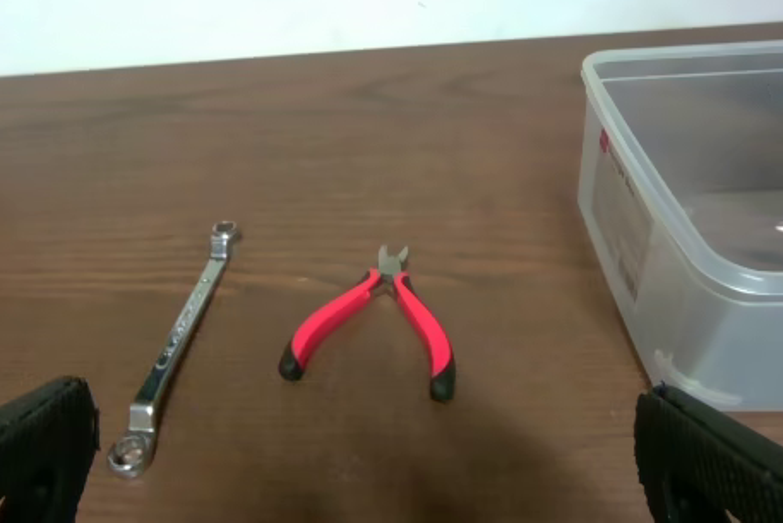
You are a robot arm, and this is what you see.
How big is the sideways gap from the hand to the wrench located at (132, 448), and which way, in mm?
Just about 108 millimeters left.

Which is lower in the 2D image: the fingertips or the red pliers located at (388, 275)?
The fingertips are lower in the 2D image.

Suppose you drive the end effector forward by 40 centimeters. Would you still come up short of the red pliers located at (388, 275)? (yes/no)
no

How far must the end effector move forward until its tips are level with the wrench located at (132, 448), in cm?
It's 11.2 centimeters.

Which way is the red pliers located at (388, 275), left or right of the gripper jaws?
The red pliers located at (388, 275)? right.

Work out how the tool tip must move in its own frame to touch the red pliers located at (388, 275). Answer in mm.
Move the gripper 13 millimeters right, 104 millimeters down and 209 millimeters forward.

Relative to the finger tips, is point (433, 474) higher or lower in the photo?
Point (433, 474) is lower in the photo.

